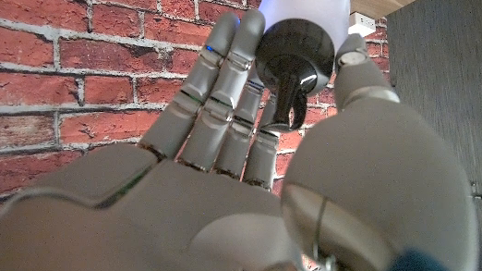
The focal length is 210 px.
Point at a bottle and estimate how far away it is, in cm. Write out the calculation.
Position in the image: (306, 1)
Endpoints: (262, 37), (341, 42)
Size in the image = √((341 − 262)² + (42 − 37)²) = 79 px
Real size ≈ 4.3 cm
Distance from the camera = focal length × real size ÷ size in the image = 210 × 4.3 ÷ 79 = 11.4 cm
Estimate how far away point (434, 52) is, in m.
1.55
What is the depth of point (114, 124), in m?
0.43
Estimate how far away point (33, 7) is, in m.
0.38
